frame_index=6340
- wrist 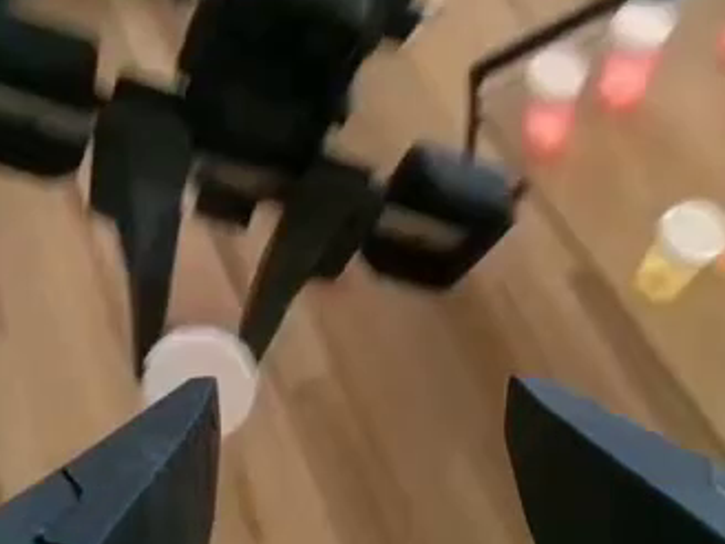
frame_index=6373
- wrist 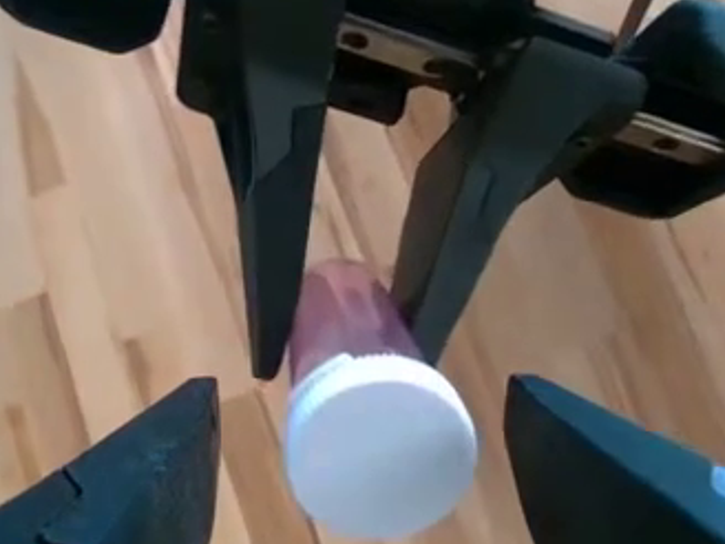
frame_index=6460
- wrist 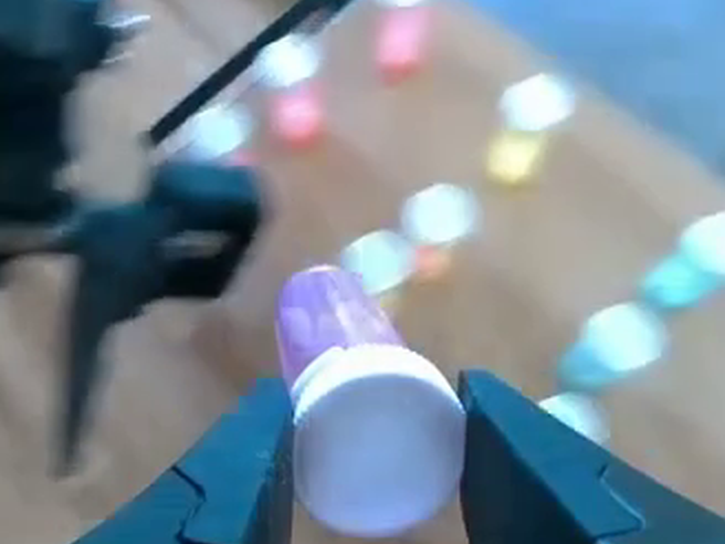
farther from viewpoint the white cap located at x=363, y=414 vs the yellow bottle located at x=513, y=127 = The yellow bottle
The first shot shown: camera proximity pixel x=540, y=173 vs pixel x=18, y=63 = Pixel x=18, y=63
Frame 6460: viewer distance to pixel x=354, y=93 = 41.0 cm
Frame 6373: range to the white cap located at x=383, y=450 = 10.8 cm
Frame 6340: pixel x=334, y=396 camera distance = 51.5 cm
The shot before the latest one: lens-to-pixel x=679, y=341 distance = 43.4 cm
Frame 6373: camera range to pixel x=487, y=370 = 44.7 cm
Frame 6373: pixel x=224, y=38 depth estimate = 14.7 cm
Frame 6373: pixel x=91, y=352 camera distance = 48.6 cm
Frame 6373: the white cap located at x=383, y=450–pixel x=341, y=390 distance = 1.2 cm
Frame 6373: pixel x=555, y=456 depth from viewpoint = 9.1 cm
